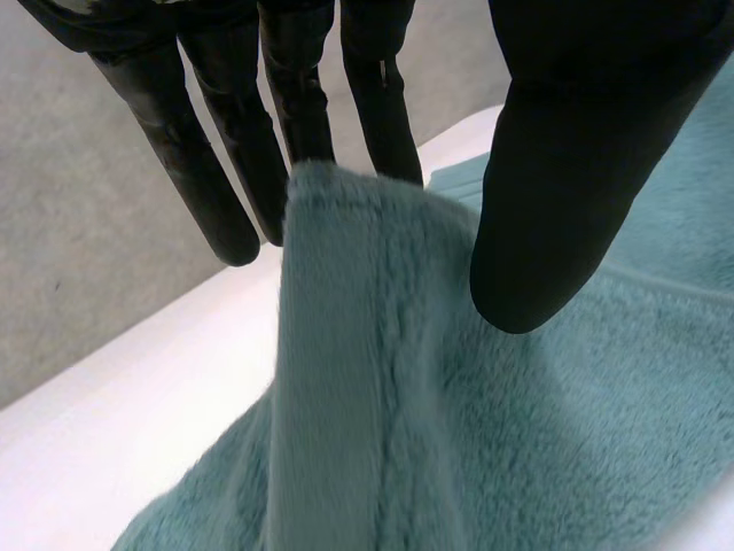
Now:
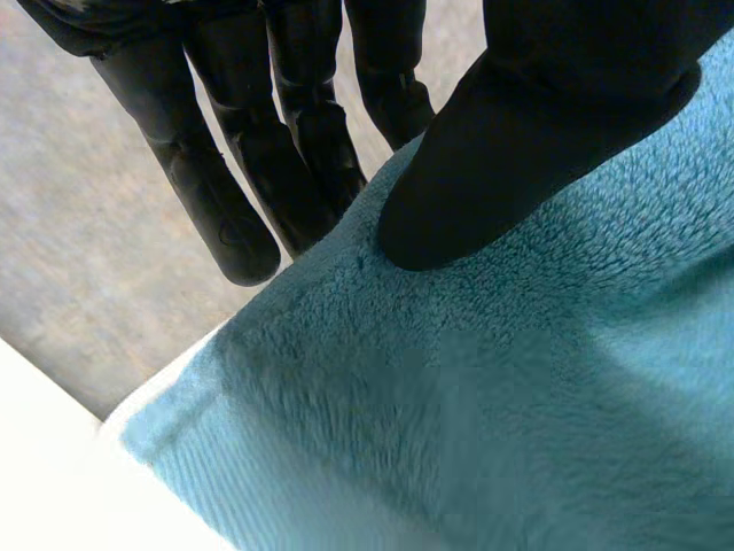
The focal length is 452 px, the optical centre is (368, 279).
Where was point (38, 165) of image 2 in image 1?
out of view
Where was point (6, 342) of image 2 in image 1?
out of view
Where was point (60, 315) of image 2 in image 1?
out of view
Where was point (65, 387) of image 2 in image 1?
out of view
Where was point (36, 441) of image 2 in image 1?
out of view
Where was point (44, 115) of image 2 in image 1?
out of view
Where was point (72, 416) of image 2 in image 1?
out of view
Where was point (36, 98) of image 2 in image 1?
out of view
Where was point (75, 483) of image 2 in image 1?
out of view
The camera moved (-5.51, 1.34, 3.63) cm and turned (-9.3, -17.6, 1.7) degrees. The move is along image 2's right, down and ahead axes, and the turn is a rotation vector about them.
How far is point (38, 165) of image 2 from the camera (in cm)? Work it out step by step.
Match in image 1: out of view, so can't triangulate
Depth by eye ≈ 55.0 cm
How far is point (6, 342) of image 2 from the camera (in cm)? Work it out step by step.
Match in image 1: out of view, so can't triangulate
Depth by eye ≈ 57.5 cm
